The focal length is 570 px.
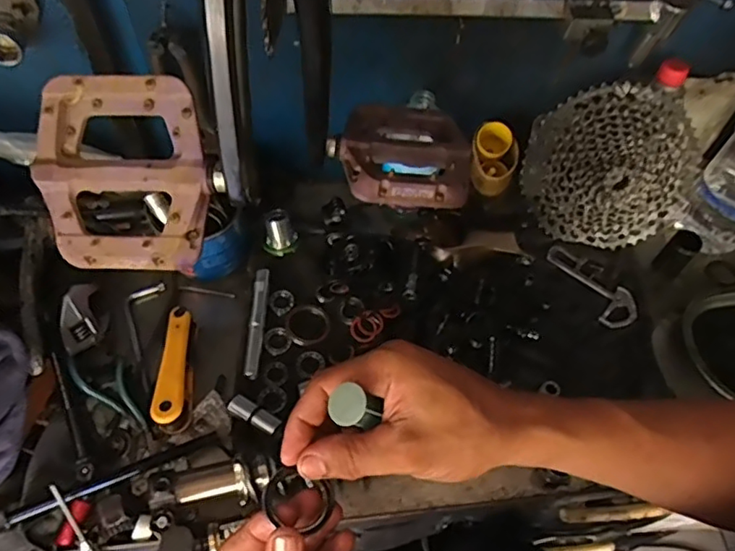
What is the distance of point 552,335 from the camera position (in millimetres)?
638

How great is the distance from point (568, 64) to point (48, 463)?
0.68m

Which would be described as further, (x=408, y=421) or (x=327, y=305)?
(x=327, y=305)

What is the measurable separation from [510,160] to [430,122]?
25.8cm

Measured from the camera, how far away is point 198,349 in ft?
2.03

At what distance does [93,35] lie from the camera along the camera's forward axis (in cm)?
53.8

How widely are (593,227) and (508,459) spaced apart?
0.46 meters

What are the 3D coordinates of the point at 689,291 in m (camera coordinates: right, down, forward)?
(0.395, 0.020, 0.700)

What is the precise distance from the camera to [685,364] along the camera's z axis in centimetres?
62.0

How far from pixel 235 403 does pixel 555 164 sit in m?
0.45

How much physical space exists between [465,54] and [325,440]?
0.45 meters

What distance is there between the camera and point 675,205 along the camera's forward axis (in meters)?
0.69

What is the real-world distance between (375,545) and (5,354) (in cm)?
50.6

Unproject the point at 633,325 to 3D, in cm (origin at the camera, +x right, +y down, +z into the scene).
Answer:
(30.8, 5.8, 66.1)

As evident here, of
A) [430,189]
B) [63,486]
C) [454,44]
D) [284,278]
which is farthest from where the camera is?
[284,278]

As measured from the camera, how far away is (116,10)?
540mm

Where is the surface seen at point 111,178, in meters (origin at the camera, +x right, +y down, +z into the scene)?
(-0.144, -0.055, 0.321)

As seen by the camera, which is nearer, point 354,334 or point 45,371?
point 45,371

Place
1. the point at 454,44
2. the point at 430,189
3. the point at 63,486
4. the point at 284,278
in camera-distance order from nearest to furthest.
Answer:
1. the point at 430,189
2. the point at 63,486
3. the point at 454,44
4. the point at 284,278

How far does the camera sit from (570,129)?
663mm

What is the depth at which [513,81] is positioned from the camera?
2.151 ft

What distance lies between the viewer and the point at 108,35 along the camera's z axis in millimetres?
548

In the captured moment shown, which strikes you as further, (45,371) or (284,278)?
(284,278)
